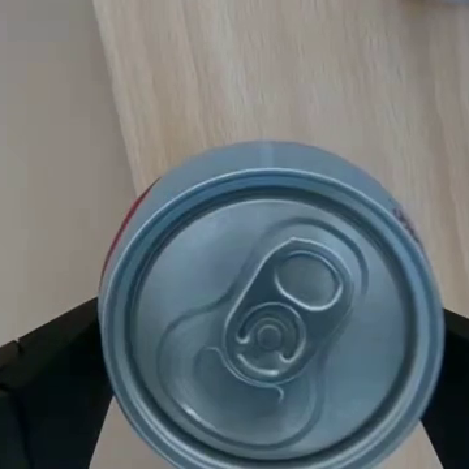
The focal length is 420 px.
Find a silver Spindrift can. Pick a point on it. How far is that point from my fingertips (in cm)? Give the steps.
Where the fingertips would meet: pixel (261, 308), depth ≈ 10.9 cm
Silver Spindrift can: pixel (271, 317), depth ≈ 6.7 cm
Forward = object depth - fingertip depth = 6.7 - 10.9 = -4.2 cm
Right of the fingertips ≈ -0.2 cm
Down from the fingertips ≈ -0.6 cm
Distance = √(forward² + right² + down²) = √((-4.2)² + (-0.2)² + (-0.6)²) = 4.2 cm
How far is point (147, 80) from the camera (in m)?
0.182
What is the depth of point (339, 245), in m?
0.067
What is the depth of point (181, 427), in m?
0.070
